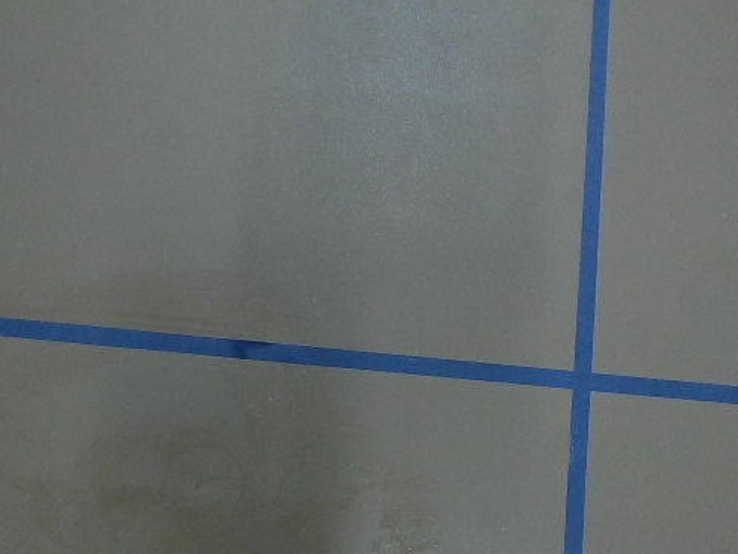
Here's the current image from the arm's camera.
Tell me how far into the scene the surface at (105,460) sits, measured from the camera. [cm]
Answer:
The surface at (105,460) sits about 37.1 cm away.
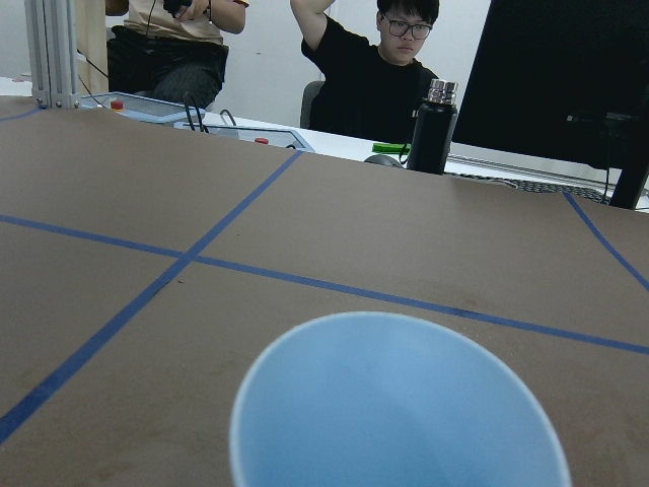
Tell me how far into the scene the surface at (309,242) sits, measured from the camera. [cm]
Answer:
The surface at (309,242) sits about 42.7 cm away.
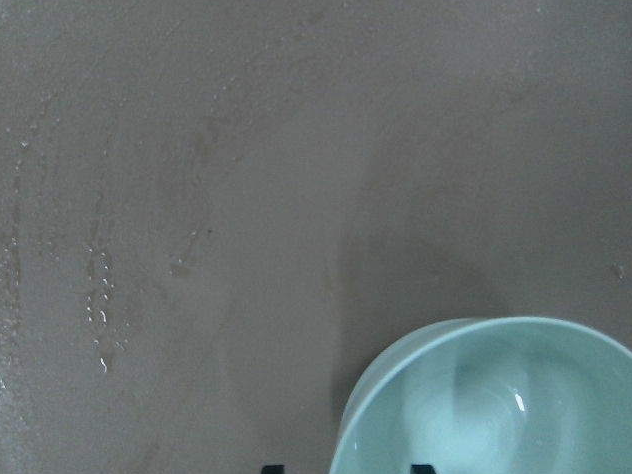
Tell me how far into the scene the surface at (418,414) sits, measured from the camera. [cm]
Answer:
The surface at (418,414) sits about 17.9 cm away.
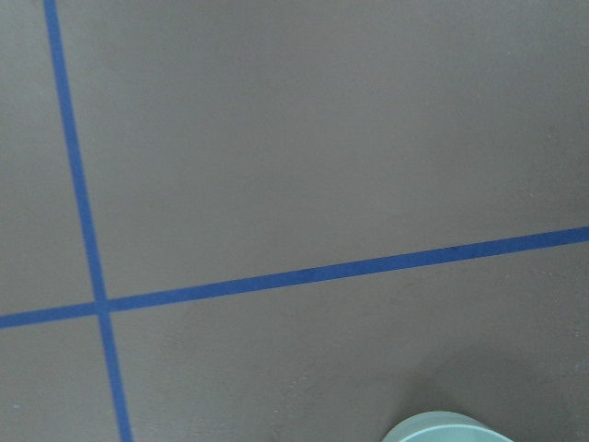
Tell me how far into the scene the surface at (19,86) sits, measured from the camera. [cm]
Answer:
The surface at (19,86) sits about 33.4 cm away.
